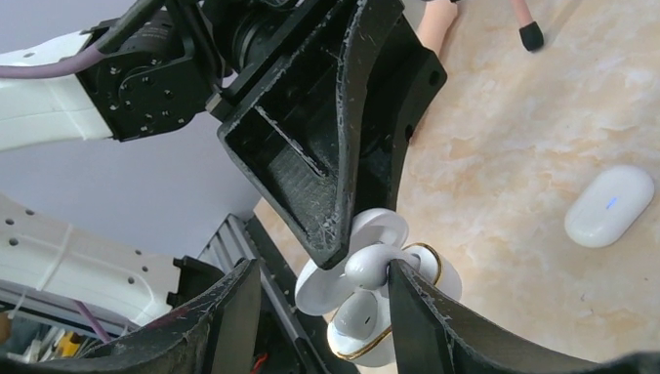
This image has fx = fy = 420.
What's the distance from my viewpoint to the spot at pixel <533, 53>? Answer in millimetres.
about 448 mm
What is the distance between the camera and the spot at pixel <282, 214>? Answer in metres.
about 0.169 m
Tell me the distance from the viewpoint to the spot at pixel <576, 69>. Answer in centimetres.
about 39.7 cm
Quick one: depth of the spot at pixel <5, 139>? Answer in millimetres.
about 283 mm
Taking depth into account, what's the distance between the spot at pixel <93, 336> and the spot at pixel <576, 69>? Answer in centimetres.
about 84.4 cm
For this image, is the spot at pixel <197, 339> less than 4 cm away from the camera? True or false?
false
